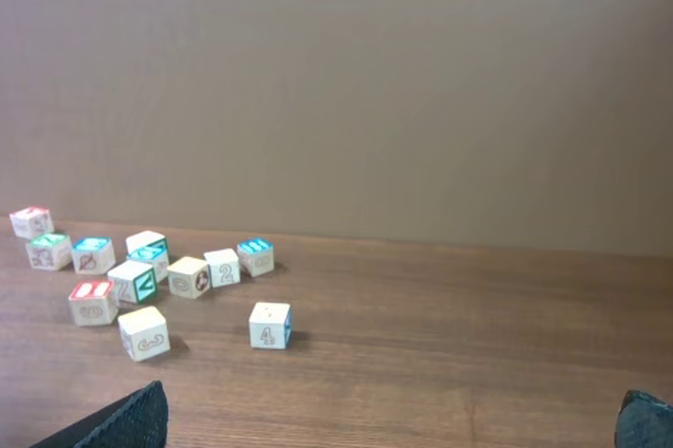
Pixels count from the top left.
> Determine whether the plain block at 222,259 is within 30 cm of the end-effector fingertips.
No
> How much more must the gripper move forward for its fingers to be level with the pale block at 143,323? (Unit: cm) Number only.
24.7
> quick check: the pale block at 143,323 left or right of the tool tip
left
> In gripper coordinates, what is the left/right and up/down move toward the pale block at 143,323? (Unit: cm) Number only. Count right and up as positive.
(-20.8, -15.0)
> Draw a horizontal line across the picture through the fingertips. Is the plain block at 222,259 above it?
Yes
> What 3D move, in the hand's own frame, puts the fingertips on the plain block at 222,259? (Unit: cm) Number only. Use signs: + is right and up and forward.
(-18.4, -15.3, 37.1)
